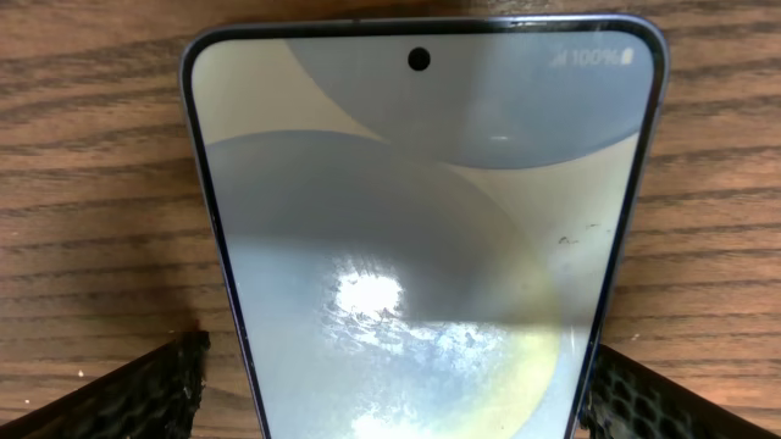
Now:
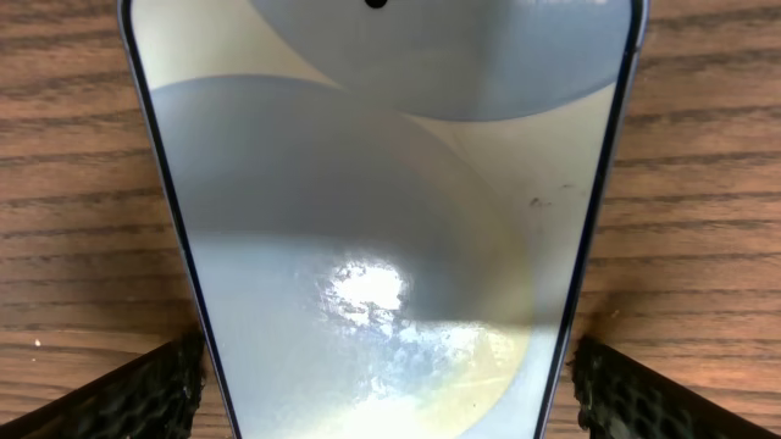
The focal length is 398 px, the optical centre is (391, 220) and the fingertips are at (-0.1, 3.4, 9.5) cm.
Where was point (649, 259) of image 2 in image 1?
[668, 286]
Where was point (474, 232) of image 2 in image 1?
[503, 265]
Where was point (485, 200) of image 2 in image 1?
[513, 236]
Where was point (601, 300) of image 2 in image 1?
[621, 325]
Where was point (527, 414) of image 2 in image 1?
[555, 432]
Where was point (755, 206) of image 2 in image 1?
[768, 236]
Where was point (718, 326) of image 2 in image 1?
[734, 347]
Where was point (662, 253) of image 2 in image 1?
[679, 280]
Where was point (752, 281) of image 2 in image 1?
[766, 305]
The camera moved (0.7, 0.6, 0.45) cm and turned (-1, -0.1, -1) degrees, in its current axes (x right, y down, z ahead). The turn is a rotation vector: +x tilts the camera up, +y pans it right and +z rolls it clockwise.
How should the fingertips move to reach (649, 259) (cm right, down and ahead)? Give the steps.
Same point in image 1: (668, 286)
Lens distortion: small
Corrected for the turn = (668, 286) rotated by (1, 0.1, 1) degrees = (667, 284)
Disparity in y = 284 − 259 = 25 px
Pixels from centre = 284 − 220 = 64 px
Depth = (focal length × move down − pixels from centre × move ahead) ÷ disparity = (398 × 0.6 − 64 × 0.45) ÷ 25 = (238.8 − 28.8) ÷ 25 = 210 ÷ 25 = 8.4 cm
Right of the camera = (x − centre x) × depth ÷ focal length = (649 − 391) × 8.4 ÷ 398 = 5.4 cm
Down from the camera = (y − centre y) × depth ÷ focal length = (259 − 220) × 8.4 ÷ 398 = 0.8 cm
Offset = (right, down, depth) − fingertips = (5.4, 0.8, 8.4) − (-0.1, 3.4, 9.5) = (5.5, -2.6, -1.1) cm
Between the fingers? no
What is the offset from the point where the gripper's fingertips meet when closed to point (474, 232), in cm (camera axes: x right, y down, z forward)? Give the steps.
Same point in image 1: (503, 265)
Lens distortion: small
Corrected for the turn = (503, 265) rotated by (1, 0.1, 1) degrees = (503, 260)
Disparity in x = 503 − 474 = 29 px
Pixels from centre = 503 − 391 = 112 px
Depth = (focal length × move right − pixels from centre × move ahead) ÷ disparity = (398 × 0.7 − 112 × 0.45) ÷ 29 = (278.6 − 50.4) ÷ 29 = 228.2 ÷ 29 = 7.9 cm
Right of the camera = (x − centre x) × depth ÷ focal length = (474 − 391) × 7.9 ÷ 398 = 1.6 cm
Down from the camera = (y − centre y) × depth ÷ focal length = (232 − 220) × 7.9 ÷ 398 = 0.2 cm
Offset = (right, down, depth) − fingertips = (1.6, 0.2, 7.9) − (-0.1, 3.4, 9.5) = (1.7, -3.2, -1.6) cm
Between the fingers? no
